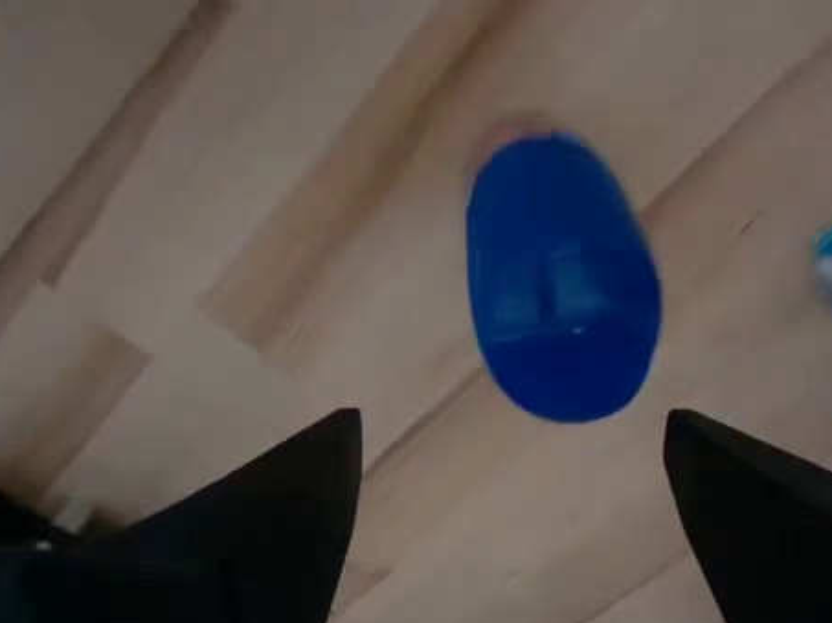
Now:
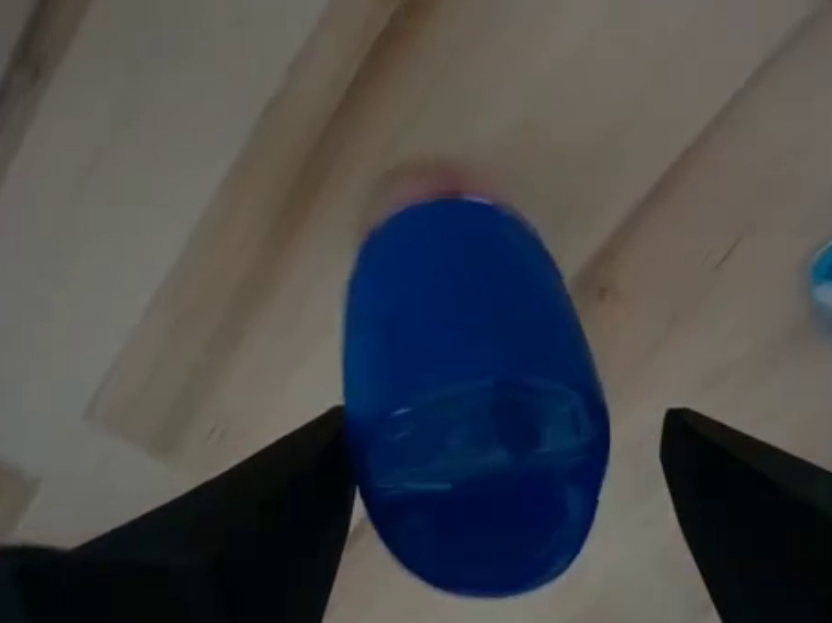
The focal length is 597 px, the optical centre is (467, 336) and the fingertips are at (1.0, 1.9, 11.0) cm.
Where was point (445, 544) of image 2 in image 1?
[541, 379]
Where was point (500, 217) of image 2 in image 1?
[584, 153]
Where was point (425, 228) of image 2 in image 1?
[528, 158]
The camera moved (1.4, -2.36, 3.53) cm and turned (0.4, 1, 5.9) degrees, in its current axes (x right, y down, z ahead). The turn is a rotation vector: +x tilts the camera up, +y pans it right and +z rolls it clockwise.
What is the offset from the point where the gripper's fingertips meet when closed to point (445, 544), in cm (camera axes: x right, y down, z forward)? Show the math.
In image 1: (541, 379)
Lens distortion: small
With the camera's turn undone = (541, 379) rotated by (-0.4, -1, -5.9) degrees = (535, 376)
Parallax in y = 376 - 544 = -168 px
Pixels from centre = 376 - 336 = 40 px
Depth = (focal length · move down - pixels from centre · move ahead) / parallax = (597 · (-2.36) - 40 · 3.53) / (-168) = (-1408.92 - 141.2) / (-168) = -1550.12 / (-168) = 9.2 cm
Right of the camera = (x - centre x) · depth / focal length = (445 - 467) · 9.2 / 597 = -0.3 cm
Down from the camera = (y - centre y) · depth / focal length = (544 - 336) · 9.2 / 597 = 3.2 cm
Offset = (right, down, depth) - fingertips = (-0.3, 3.2, 9.2) - (1.0, 1.9, 11.0) = (-1.3, 1.3, -1.8) cm
Would the fingertips close on that exact spot? yes
